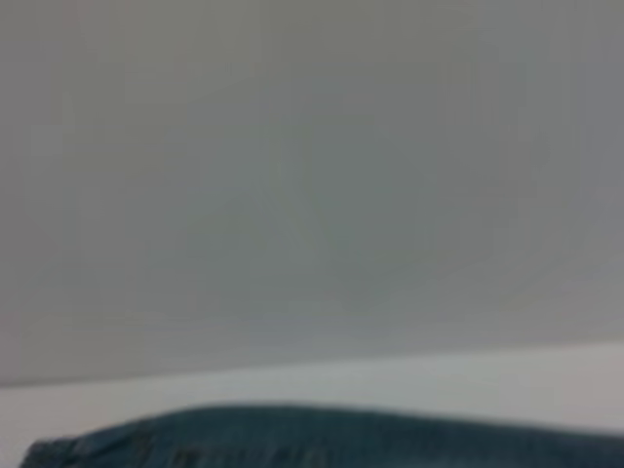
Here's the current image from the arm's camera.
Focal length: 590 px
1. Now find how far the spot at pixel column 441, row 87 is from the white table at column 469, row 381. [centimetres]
21.2 cm
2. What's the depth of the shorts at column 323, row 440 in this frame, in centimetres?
41.4 cm
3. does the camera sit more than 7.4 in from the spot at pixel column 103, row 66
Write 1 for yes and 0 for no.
1
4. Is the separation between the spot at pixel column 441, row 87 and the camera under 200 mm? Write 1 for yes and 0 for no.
0
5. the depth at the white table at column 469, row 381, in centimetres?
43.1 cm
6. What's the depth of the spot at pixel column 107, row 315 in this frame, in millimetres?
533 mm
